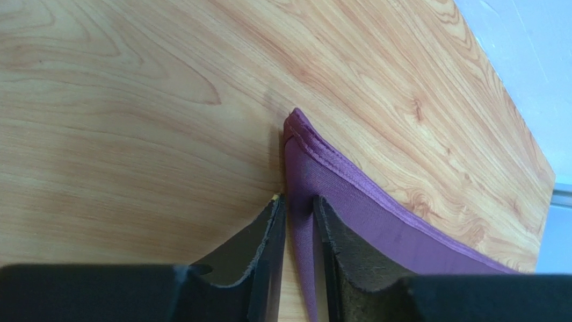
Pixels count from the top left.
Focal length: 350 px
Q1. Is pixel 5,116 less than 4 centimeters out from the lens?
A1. No

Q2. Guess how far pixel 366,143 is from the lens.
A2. Approx. 19.1 centimeters

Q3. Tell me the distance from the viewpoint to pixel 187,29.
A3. Approx. 12.1 centimeters

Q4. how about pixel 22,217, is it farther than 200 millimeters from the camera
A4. No

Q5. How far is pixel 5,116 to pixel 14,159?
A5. Approx. 1.1 centimeters

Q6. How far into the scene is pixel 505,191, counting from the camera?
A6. Approx. 35.0 centimeters

